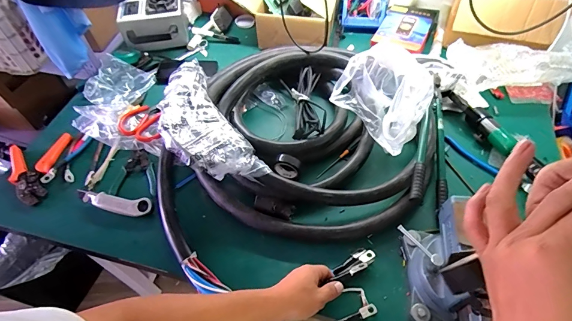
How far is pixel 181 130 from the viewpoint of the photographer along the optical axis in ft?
2.126

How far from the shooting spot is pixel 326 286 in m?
0.534

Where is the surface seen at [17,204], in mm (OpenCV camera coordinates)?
(-566, 93, 734)

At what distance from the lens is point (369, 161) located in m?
0.766

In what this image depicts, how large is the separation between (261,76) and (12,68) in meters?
0.855

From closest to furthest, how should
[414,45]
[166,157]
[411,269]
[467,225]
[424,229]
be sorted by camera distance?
1. [467,225]
2. [411,269]
3. [424,229]
4. [166,157]
5. [414,45]

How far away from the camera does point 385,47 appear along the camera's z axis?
0.738 meters

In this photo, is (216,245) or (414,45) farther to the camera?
(414,45)

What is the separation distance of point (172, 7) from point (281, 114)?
0.436 metres

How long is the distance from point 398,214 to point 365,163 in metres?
0.138

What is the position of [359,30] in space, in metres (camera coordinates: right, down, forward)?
(0.223, -0.395, 1.057)

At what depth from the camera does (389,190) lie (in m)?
0.689

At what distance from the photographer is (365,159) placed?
0.746 meters

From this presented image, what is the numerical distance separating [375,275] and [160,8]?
87.6cm

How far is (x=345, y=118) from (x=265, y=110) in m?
0.209

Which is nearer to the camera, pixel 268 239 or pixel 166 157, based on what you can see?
pixel 268 239

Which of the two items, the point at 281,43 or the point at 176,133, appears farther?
the point at 281,43

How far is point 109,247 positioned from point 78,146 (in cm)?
27.4

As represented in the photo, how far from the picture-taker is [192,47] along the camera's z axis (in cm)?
103.7

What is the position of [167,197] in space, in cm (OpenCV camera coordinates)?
(-23.2, 7.2, 68.3)

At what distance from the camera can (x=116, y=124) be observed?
0.841 m

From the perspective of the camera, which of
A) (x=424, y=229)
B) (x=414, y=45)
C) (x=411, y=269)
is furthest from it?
(x=414, y=45)

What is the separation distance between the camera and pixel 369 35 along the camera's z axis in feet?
3.448
